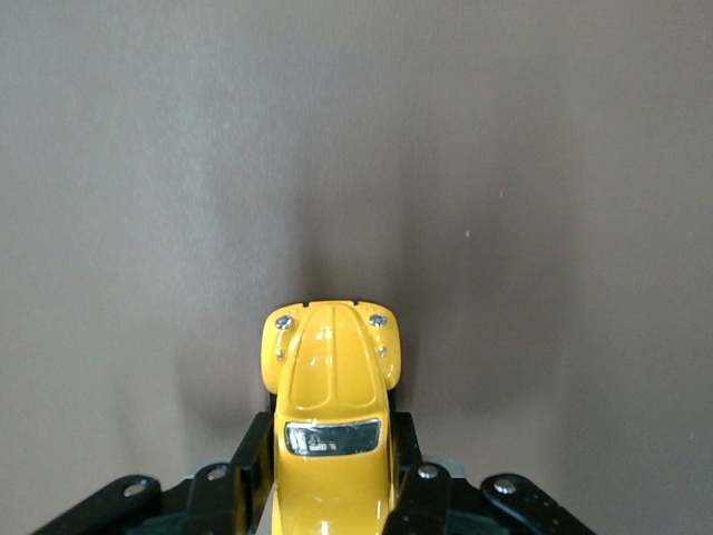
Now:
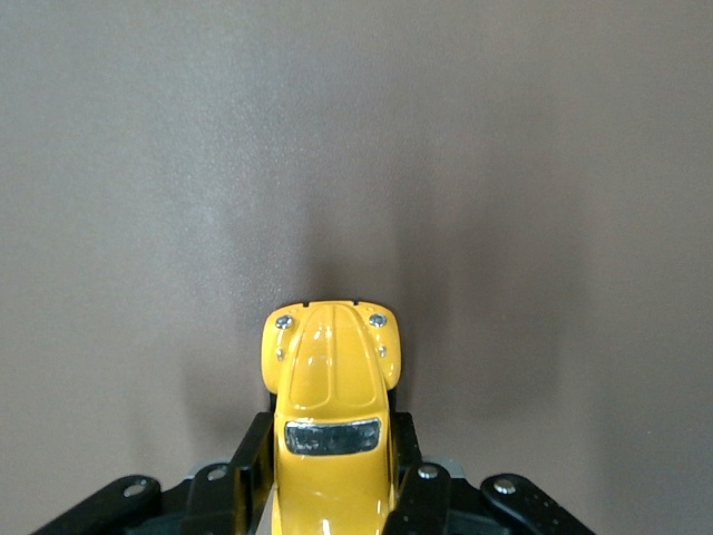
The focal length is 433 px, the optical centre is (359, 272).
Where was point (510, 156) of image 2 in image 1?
[499, 389]
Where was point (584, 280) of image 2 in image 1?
[561, 494]
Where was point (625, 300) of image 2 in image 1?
[598, 511]
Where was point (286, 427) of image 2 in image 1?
moved
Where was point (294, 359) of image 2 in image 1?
moved
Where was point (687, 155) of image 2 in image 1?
[660, 386]
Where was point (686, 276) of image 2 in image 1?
[655, 491]
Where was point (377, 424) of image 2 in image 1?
moved
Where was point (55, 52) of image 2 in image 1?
[78, 299]
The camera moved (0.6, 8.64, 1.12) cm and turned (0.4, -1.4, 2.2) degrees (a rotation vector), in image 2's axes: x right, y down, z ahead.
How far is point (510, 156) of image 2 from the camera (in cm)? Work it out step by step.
In image 1: (499, 389)
Lens distortion: small
Corrected for the turn = (499, 389) rotated by (-0.4, 1.4, -2.2) degrees = (516, 388)
Disparity in y = 388 − 156 = 232 px
Pixels from centre = 388 − 272 = 116 px
Depth = (focal length × move down − pixels from centre × move ahead) ÷ disparity = (433 × 8.64 − 116 × 1.12) ÷ 232 = (3741.12 − 129.92) ÷ 232 = 3611.2 ÷ 232 = 15.6 cm
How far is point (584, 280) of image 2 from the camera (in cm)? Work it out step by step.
In image 1: (561, 494)
Lens distortion: small
Corrected for the turn = (561, 494) rotated by (-0.4, 1.4, -2.2) degrees = (583, 492)
Disparity in y = 492 − 280 = 212 px
Pixels from centre = 492 − 272 = 220 px
Depth = (focal length × move down − pixels from centre × move ahead) ÷ disparity = (433 × 8.64 − 220 × 1.12) ÷ 212 = (3741.12 − 246.4) ÷ 212 = 3494.72 ÷ 212 = 16.5 cm
